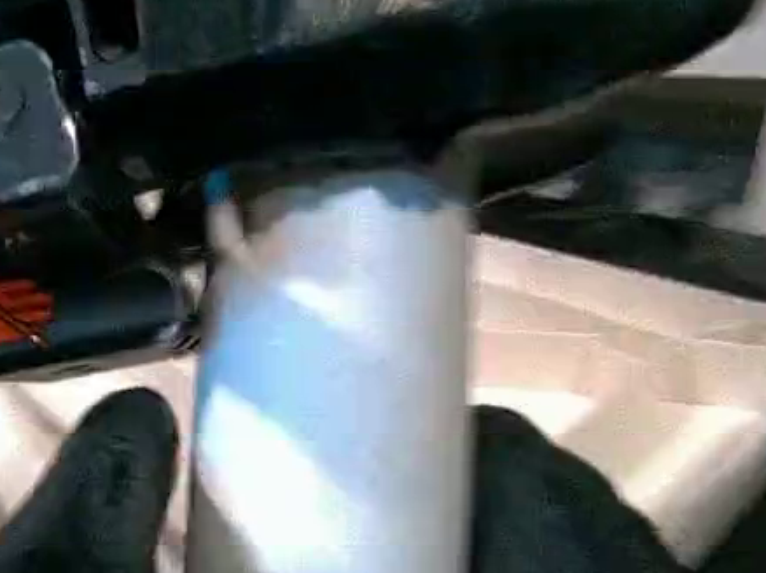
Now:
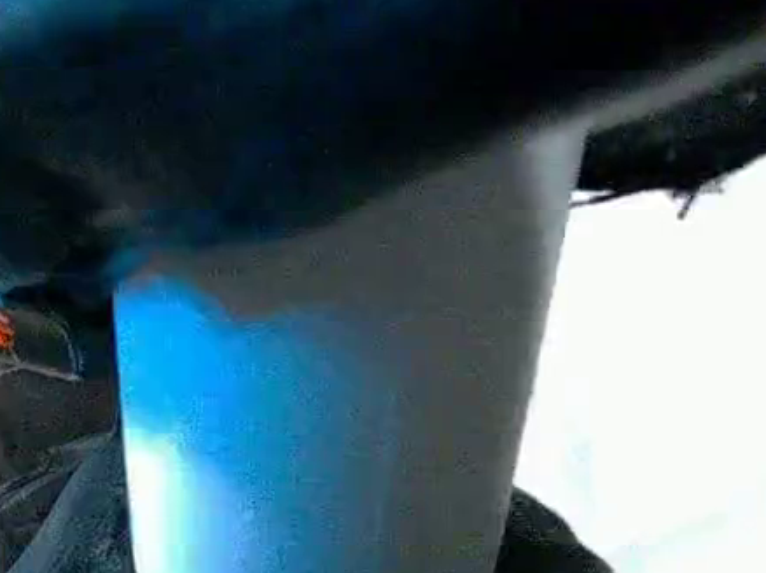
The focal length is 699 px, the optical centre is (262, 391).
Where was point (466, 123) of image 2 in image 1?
on the gripper
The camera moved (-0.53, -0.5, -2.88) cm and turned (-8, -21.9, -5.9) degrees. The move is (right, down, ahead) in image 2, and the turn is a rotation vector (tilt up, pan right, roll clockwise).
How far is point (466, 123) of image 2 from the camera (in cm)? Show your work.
Same point in image 1: it moves with the camera, so can't triangulate
Estimated depth ≈ 4.4 cm
